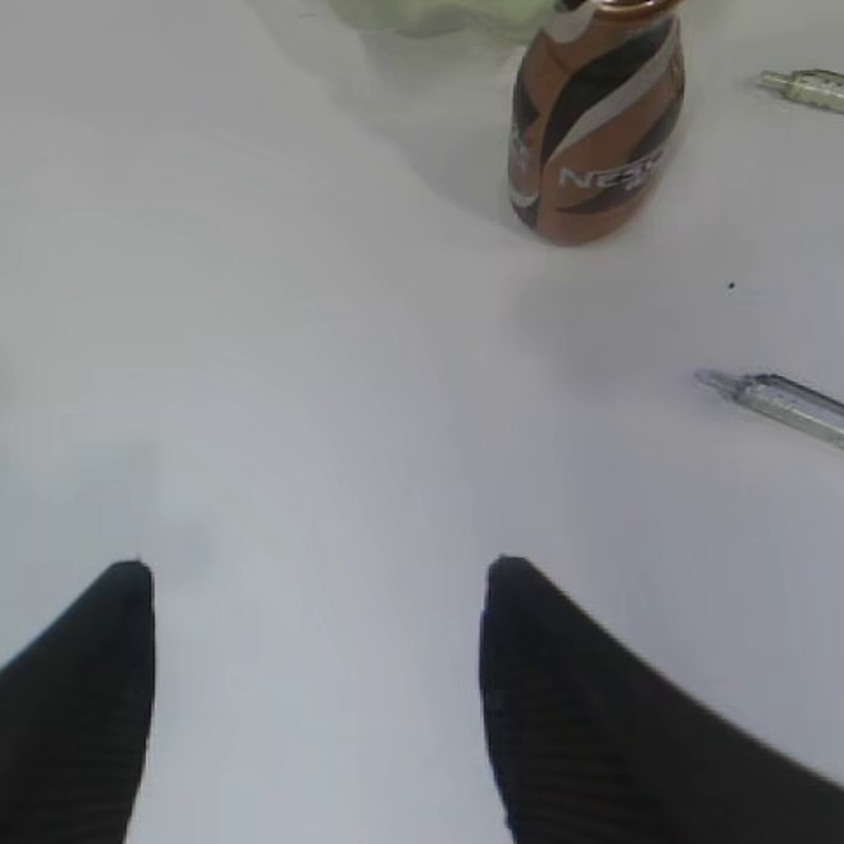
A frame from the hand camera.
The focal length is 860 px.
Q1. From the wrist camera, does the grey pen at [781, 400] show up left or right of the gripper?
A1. Right

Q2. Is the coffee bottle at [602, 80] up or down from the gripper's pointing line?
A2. Up

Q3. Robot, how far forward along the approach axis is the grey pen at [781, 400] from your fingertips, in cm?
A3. Approx. 20.5 cm

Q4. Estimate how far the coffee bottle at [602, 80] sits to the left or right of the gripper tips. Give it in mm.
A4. 88 mm to the right

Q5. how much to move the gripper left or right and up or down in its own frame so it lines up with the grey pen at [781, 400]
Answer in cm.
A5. 17.7 cm to the right; 4.7 cm down

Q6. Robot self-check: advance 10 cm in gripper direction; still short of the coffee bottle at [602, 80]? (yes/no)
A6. Yes

